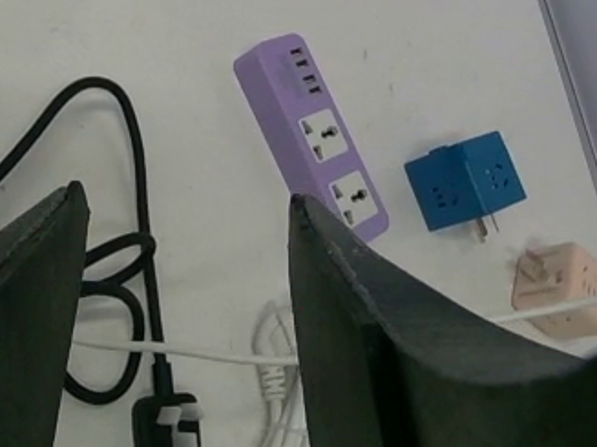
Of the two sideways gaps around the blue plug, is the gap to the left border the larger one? yes
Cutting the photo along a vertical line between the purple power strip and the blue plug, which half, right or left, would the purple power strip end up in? left
